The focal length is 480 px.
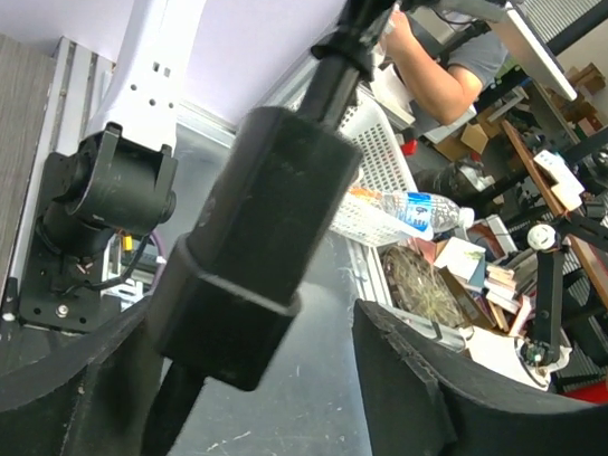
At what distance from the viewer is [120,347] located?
0.10 meters

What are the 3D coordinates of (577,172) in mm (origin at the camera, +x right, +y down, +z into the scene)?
(1964, -396, 3642)

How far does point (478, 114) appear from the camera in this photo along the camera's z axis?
14.534ft

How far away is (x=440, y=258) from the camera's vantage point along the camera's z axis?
245.8cm

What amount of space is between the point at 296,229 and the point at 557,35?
17.013ft

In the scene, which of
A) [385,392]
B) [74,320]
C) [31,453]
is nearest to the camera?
[31,453]

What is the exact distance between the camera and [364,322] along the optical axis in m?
0.13

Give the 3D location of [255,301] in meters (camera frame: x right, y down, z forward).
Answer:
(-0.008, 0.013, 0.082)

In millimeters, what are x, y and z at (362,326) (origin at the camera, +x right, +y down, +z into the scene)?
(16, 28, 137)

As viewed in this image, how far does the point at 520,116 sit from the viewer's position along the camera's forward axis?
16.533 feet

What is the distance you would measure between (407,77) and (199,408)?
3.390ft

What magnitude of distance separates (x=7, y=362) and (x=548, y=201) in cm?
260.6

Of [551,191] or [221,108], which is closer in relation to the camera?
[221,108]

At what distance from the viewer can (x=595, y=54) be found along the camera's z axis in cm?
513.6

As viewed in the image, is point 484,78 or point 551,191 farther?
point 551,191

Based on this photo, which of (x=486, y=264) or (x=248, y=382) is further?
(x=486, y=264)

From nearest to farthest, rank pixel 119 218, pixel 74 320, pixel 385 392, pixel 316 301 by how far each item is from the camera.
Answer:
pixel 385 392
pixel 119 218
pixel 74 320
pixel 316 301

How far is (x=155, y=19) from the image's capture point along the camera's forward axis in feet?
1.29

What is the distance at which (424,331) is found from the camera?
31.67 inches

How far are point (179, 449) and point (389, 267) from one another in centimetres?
85.2

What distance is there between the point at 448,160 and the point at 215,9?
13.048 feet

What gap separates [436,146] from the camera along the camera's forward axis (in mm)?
4289

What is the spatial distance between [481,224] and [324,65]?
11.976 feet
